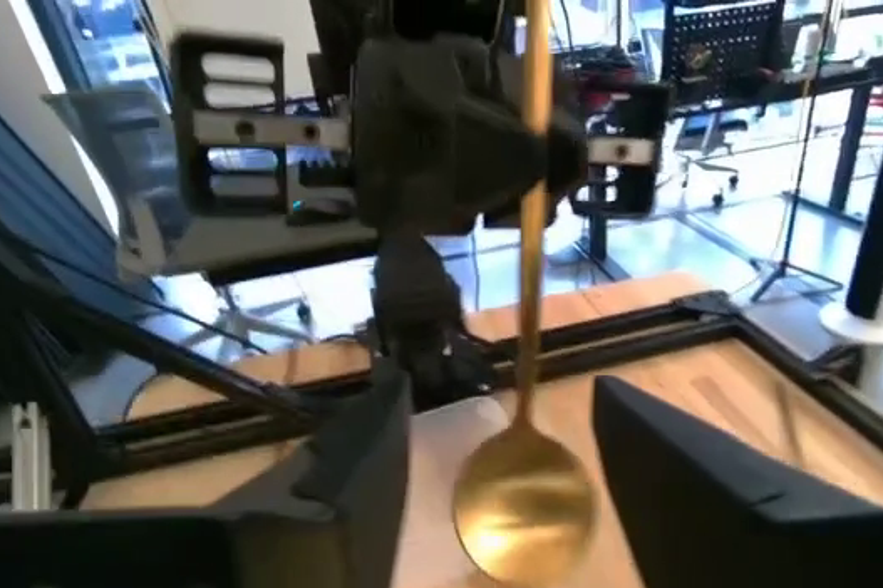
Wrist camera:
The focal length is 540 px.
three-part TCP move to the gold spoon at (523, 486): right by 0.005 metres / down by 0.039 metres / forward by 0.020 metres
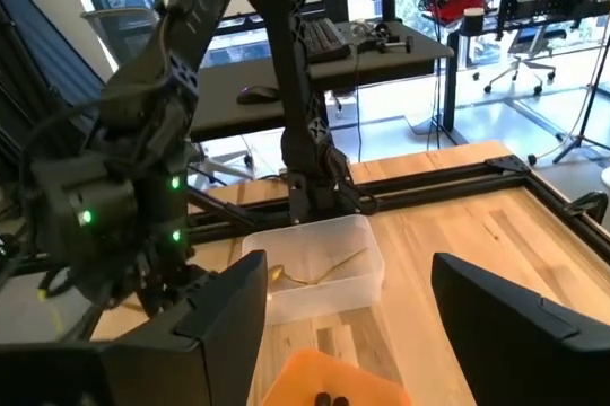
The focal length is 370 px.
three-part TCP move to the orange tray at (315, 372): left by 0.020 metres / down by 0.253 metres / forward by 0.206 metres
